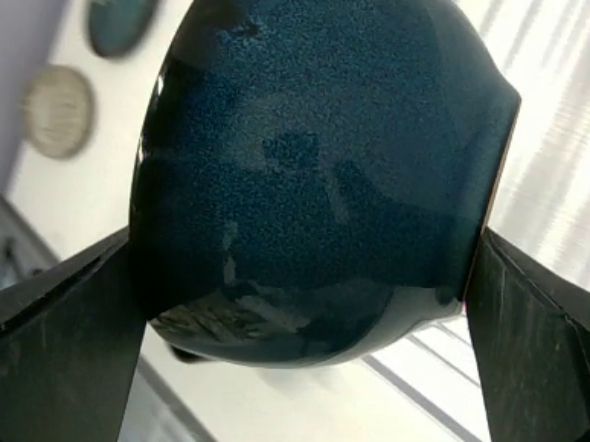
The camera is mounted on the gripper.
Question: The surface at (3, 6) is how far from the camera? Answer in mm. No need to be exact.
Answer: 785

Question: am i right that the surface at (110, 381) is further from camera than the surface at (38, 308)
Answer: Yes.

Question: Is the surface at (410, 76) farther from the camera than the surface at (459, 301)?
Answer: No.

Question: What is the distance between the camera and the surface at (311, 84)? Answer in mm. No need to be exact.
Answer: 113

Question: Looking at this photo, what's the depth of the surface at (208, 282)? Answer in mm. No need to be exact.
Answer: 120

